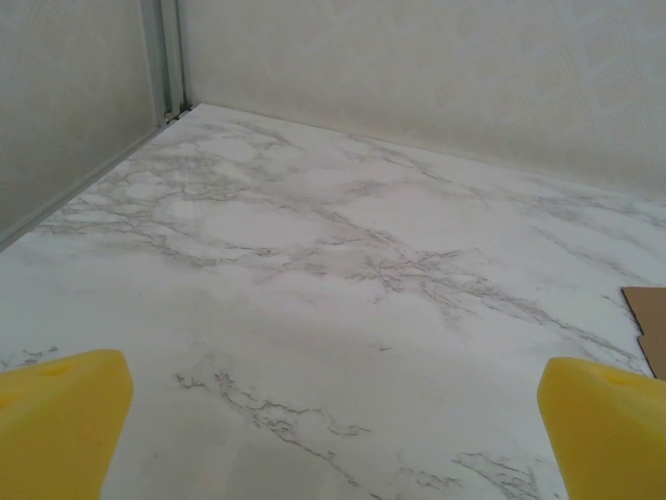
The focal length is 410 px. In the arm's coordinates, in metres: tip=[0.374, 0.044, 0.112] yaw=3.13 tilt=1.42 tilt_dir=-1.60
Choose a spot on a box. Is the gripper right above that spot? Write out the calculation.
Box: at (650, 323)
Where the gripper would land: below the image
Gap right in the image ≈ 0.230 m
Gap up in the image ≈ 0.132 m
Image right, in the arm's axes = (cos(yaw), sin(yaw)) = (cos(3.13), sin(3.13)) = (-1.000, 0.012)
Image up, in the arm's axes = (-sin(yaw), cos(yaw)) = (-0.012, -1.000)
Move = gap right * image right + gap up * image up = 0.230 * (-1.000, 0.012) + 0.132 * (-0.012, -1.000) = (-0.232, -0.129) m
Target = tip + move = (0.374, 0.044) + (-0.232, -0.129) = (0.142, -0.085) m
Length of the move = sqrt((-0.232)^2 + (-0.129)^2) = 0.265 m
Lined up (within 0.02 m)? 0.265 >= 0.02, so no
